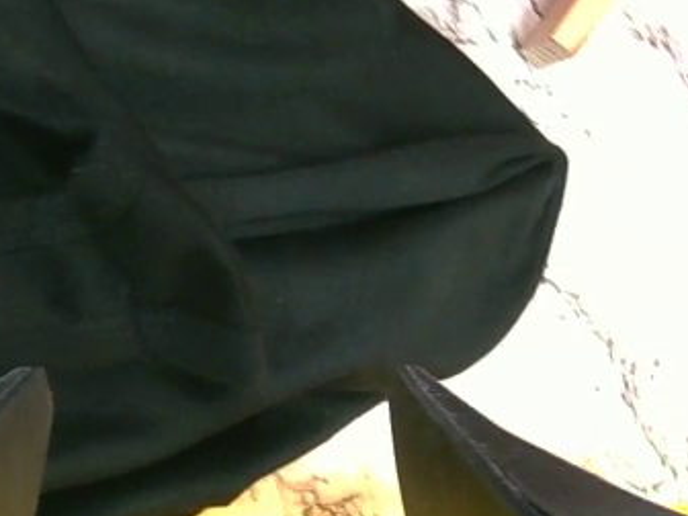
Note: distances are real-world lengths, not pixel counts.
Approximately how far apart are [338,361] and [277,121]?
0.254 feet

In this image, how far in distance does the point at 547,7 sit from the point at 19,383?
0.25 meters

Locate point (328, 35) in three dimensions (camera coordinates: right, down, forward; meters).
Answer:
(-0.005, -0.070, 0.258)

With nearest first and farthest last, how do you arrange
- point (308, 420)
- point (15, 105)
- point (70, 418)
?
point (15, 105), point (70, 418), point (308, 420)

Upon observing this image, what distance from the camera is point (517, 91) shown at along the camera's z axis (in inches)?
11.97

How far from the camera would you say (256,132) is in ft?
0.83

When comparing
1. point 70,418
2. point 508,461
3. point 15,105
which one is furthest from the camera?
point 70,418

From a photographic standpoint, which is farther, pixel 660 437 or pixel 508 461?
pixel 660 437

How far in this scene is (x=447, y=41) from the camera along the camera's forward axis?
0.28 metres

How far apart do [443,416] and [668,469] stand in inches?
9.66

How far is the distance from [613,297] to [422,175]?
0.10 meters

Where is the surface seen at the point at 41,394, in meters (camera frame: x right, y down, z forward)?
(-0.054, 0.024, 0.139)

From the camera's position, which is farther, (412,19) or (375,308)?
(412,19)

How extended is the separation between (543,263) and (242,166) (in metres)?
0.12

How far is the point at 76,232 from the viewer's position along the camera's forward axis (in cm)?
20.5

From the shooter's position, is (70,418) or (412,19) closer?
(70,418)

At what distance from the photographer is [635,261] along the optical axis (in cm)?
31.9

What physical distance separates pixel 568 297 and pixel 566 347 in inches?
0.73

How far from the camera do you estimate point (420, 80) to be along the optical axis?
10.78 inches

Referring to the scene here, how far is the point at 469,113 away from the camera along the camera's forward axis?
0.28 meters

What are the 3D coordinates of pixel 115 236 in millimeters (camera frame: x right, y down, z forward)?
(-57, -5, 195)

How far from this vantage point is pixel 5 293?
20.1 centimetres

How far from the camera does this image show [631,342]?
0.32 m
